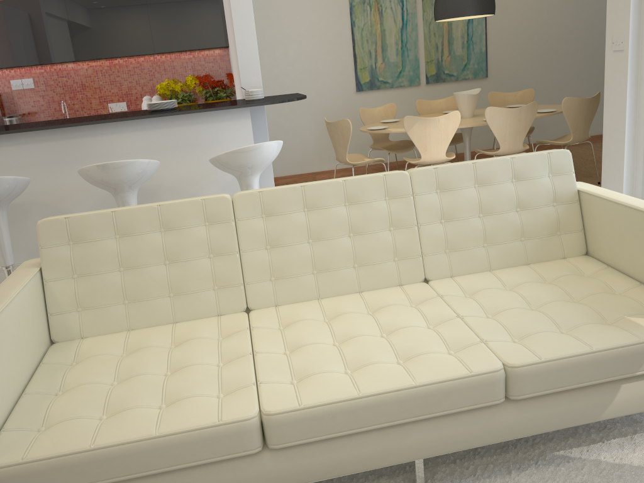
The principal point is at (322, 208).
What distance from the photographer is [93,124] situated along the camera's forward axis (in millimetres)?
3504

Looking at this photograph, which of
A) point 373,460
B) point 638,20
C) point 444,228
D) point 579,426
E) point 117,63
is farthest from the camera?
point 117,63

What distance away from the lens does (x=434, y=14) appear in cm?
554

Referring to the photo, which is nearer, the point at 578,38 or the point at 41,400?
the point at 41,400

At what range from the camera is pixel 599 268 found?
2.41 m

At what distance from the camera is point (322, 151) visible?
6984 millimetres

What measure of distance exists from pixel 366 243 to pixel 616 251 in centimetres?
106

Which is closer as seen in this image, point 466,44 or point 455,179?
point 455,179

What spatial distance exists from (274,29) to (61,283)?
496 cm

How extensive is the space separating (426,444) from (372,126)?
4.34 m

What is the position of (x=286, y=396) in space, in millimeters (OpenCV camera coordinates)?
(-110, 581, 1720)

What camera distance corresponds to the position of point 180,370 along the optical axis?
195 centimetres

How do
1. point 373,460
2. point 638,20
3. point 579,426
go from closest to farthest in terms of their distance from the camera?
1. point 373,460
2. point 579,426
3. point 638,20

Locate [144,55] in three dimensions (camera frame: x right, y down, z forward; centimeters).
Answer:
(-201, -174, 633)

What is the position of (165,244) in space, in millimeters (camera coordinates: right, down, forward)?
(-647, 147, 2295)

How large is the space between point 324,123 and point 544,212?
460 centimetres

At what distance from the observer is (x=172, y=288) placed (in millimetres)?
2294

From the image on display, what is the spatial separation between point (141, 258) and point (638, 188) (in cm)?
373

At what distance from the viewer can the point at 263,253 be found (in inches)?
92.7

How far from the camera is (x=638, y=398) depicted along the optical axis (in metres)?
1.88

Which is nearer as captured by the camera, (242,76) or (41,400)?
(41,400)

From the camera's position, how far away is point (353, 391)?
171cm

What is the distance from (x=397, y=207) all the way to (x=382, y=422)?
3.27 feet
